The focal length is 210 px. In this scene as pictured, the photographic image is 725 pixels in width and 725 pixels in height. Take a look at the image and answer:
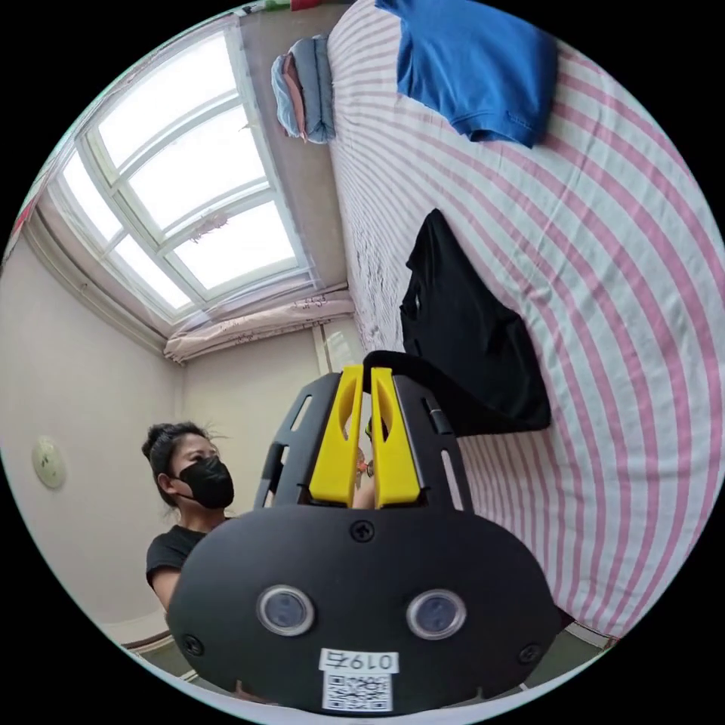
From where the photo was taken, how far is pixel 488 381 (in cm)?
32.1

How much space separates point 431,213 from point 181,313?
10.753ft

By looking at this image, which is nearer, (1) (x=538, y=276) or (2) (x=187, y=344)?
(1) (x=538, y=276)

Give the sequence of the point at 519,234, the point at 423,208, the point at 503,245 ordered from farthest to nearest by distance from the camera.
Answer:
the point at 423,208 → the point at 503,245 → the point at 519,234

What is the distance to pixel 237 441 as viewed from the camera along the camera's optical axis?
225.8 centimetres

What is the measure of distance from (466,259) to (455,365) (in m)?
0.22

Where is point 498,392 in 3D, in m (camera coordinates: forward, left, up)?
(0.296, -0.212, -0.038)

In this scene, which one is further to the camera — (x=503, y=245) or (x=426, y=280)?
(x=426, y=280)

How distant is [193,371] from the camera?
8.285ft

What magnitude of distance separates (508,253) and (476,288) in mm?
82

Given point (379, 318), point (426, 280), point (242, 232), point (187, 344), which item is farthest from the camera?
point (187, 344)

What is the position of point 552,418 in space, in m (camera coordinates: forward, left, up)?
(0.194, -0.229, -0.061)

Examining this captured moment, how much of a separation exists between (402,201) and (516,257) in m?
0.38

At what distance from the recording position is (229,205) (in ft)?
4.33

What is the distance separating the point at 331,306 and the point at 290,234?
0.93 m

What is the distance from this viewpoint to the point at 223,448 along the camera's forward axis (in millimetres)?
2227

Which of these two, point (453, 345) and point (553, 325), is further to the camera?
point (453, 345)

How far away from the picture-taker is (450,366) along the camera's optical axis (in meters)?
0.46

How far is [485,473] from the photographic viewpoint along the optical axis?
375mm

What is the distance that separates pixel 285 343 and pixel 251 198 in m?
1.74

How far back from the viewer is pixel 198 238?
1.43 meters

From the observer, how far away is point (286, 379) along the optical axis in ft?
8.16

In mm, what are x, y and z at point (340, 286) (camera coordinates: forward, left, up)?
(2381, 300, 968)
